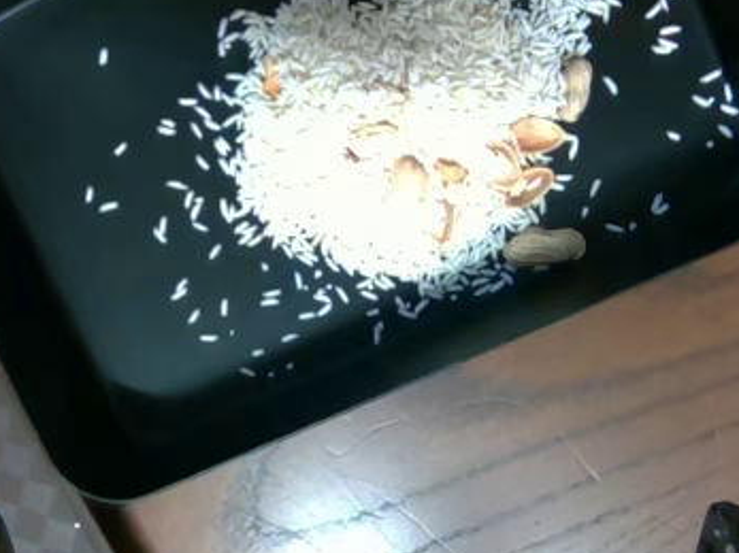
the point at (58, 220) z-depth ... 10.1 inches
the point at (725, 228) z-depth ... 9.3 inches
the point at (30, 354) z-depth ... 9.2 inches
